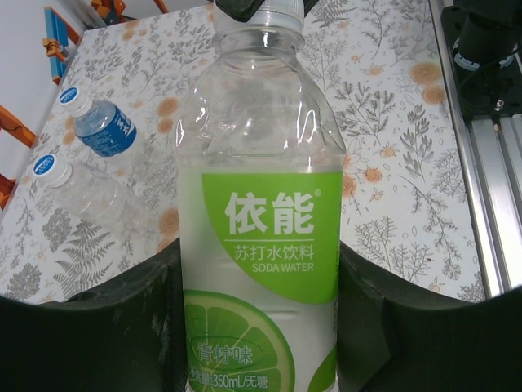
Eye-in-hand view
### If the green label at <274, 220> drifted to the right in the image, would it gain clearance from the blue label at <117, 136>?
Yes

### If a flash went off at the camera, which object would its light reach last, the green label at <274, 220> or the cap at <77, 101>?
The cap

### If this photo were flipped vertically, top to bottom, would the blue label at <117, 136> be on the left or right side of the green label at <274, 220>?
Left

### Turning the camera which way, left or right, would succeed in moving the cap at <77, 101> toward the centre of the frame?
Left

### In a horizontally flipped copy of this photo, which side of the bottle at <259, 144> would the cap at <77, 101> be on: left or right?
Right

